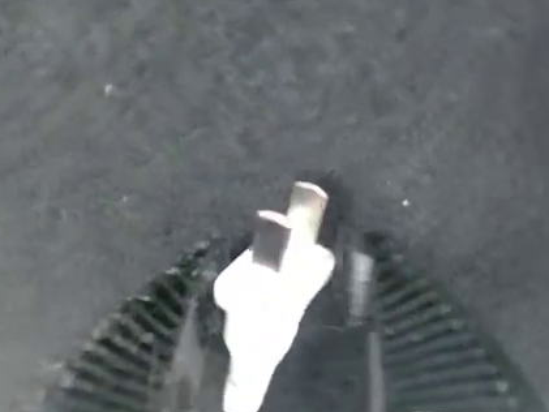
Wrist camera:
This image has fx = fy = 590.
Say the depth of the spot at (468, 18). Answer: 10.5 centimetres
Guess how far the spot at (22, 104) is from the lens. Answer: 10.7 centimetres
Give me the depth of the white two-prong plug seen at (269, 296). Answer: 11.4 centimetres
